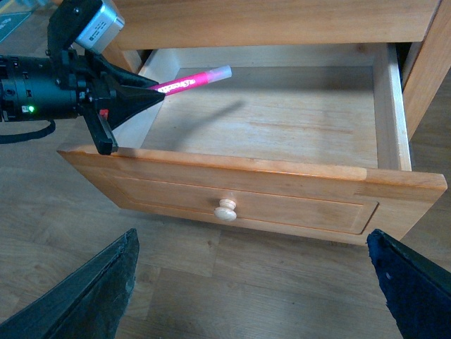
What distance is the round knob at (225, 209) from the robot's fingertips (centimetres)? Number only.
19.7
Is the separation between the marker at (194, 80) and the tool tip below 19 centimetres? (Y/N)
N
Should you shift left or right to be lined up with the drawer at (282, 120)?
right
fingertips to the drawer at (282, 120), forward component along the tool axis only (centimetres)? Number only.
31.7
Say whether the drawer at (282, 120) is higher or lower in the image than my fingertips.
higher
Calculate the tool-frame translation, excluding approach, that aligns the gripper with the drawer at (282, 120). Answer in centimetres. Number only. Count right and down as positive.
(7.3, 6.9)
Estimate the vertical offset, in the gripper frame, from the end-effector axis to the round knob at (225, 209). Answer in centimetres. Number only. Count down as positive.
11.2
